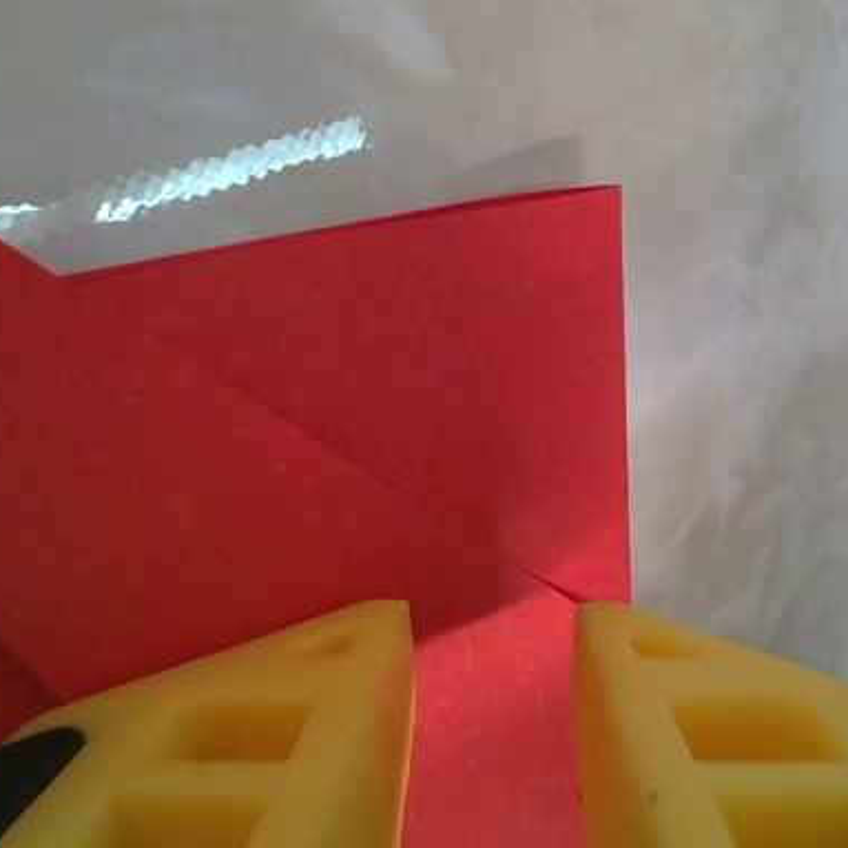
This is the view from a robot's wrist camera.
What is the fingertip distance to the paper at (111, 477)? 4.5 centimetres
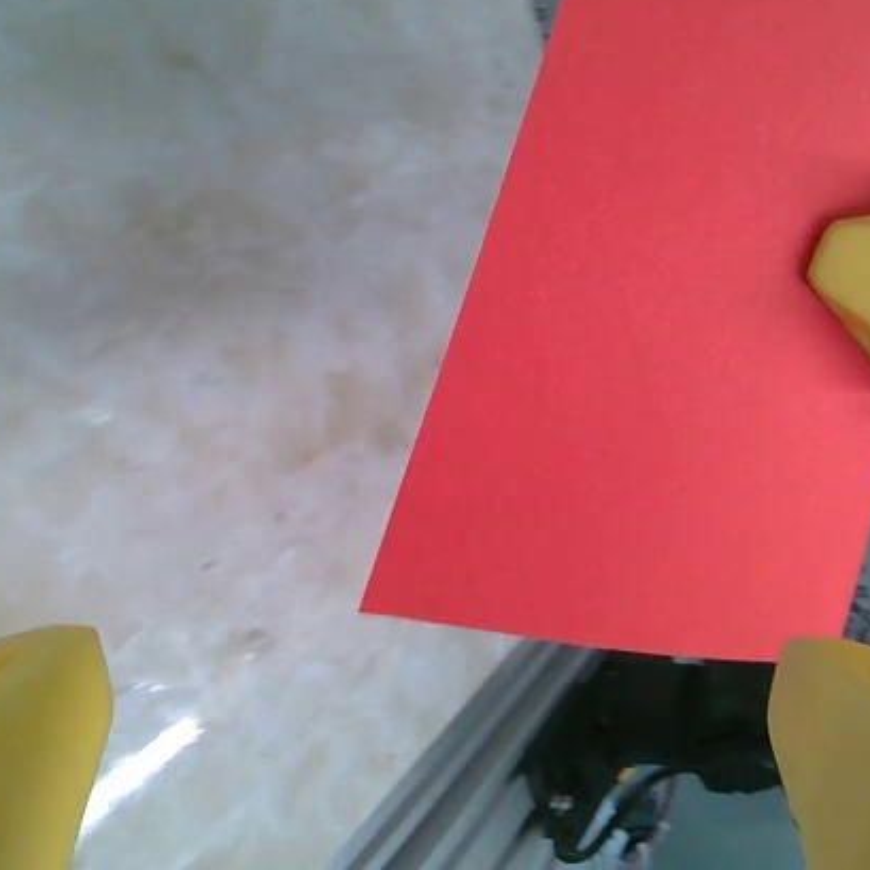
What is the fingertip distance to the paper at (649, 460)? 10.0 centimetres
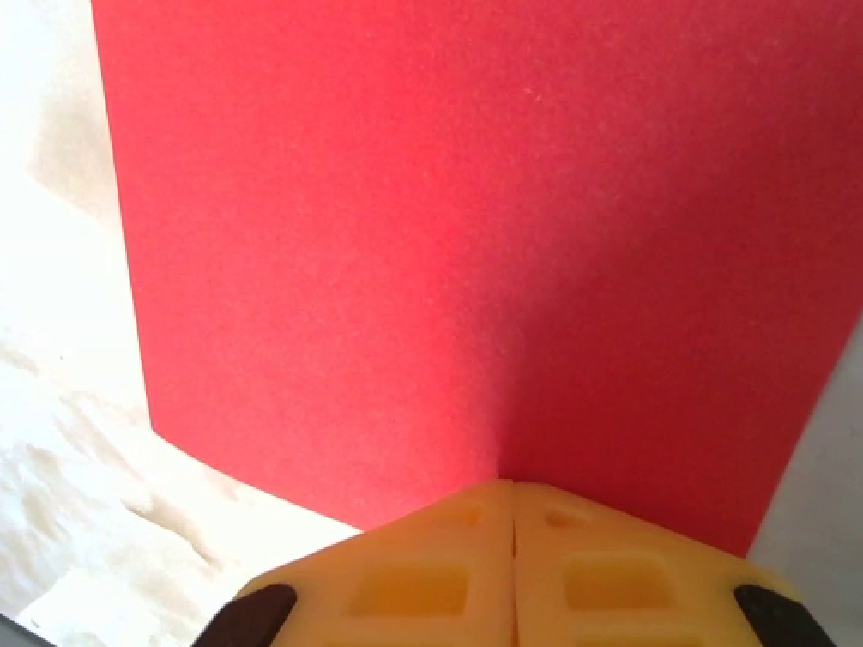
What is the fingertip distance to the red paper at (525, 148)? 5.3 centimetres
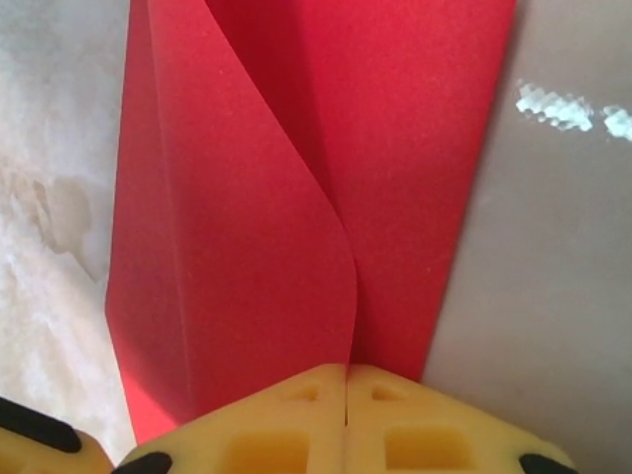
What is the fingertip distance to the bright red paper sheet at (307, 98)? 5.0 centimetres
